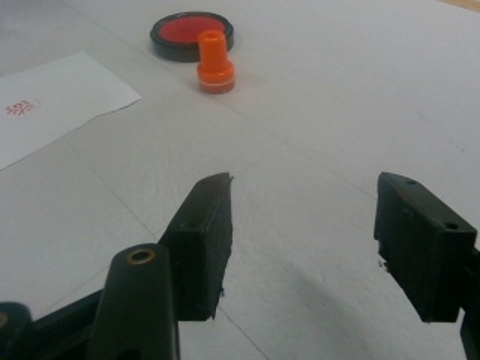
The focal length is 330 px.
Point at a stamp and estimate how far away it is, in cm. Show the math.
Location: (215, 62)
Edge pixels: (209, 30), (218, 94)
Apparent size = sqrt((218 - 209)**2 + (94 - 30)**2) = 65 px
True size ~ 4.2 cm
Distance = focal length * true size / apparent size = 330 * 4.2 / 65 = 21.3 cm
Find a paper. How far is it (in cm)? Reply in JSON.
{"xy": [39, 113], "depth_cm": 21.5}
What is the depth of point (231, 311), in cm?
13.1
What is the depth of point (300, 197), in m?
0.171
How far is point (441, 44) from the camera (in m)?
0.291
